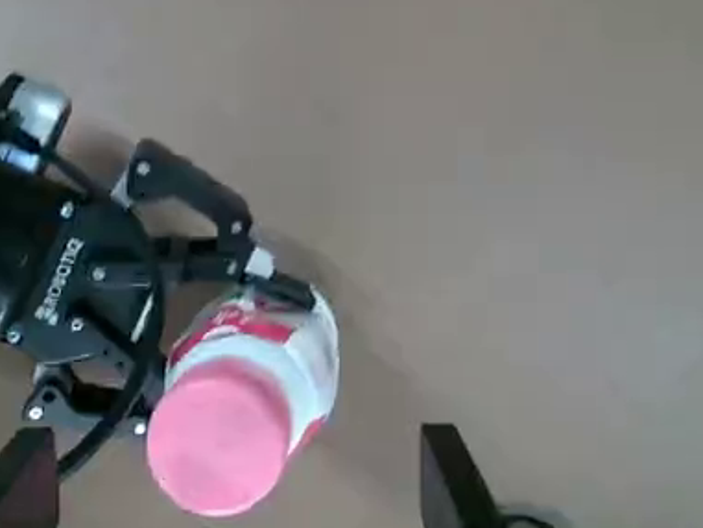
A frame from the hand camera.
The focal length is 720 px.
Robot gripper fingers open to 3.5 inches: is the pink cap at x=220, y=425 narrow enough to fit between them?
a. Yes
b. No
a
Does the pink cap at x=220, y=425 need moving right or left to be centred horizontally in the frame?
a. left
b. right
b
